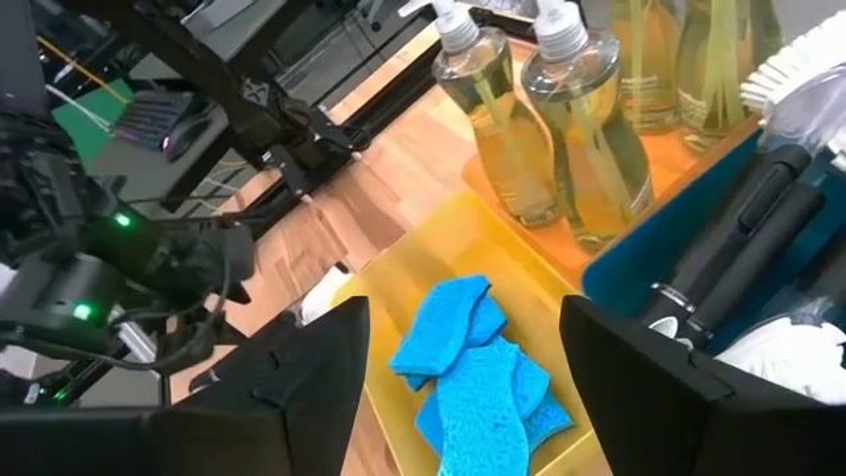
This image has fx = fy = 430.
<question>Does moving the orange tray at pixel column 559, row 239 to the image centre require decreasing its x-coordinate?</question>
<answer>Yes</answer>
<question>Which direction, as seen by the camera, would carry the bottle at pixel column 571, row 72 away from the sponge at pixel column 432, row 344 rather than toward it: right or left?</question>
<answer>Right</answer>
<question>If the gripper is at the image centre, which way, left or right, must it move in the image to get away from the bottle at pixel column 571, row 72?</question>
<answer>Left</answer>
